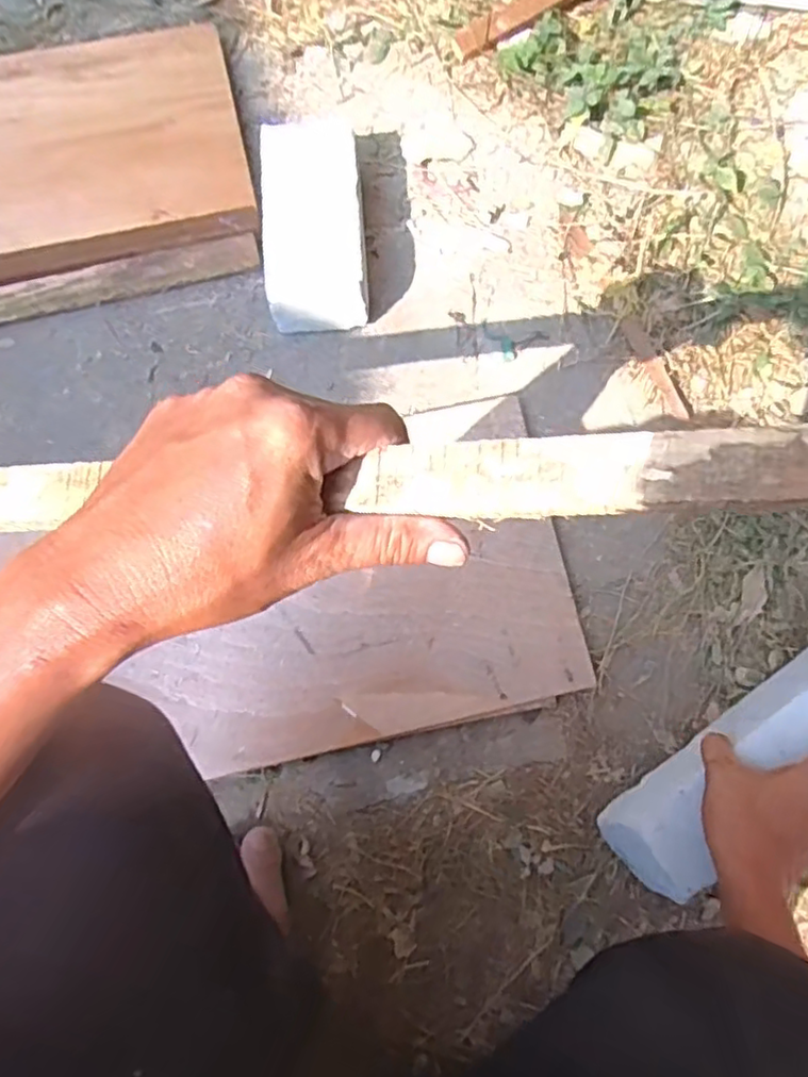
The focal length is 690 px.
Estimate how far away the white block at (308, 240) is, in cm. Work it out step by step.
Endpoints: (305, 122), (318, 332)
True size ≈ 22.1 cm
Apparent size = √((318 − 305)² + (332 − 122)²) = 210 px
Depth = focal length × true size / apparent size = 690 × 22.1 / 210 = 72.6 cm
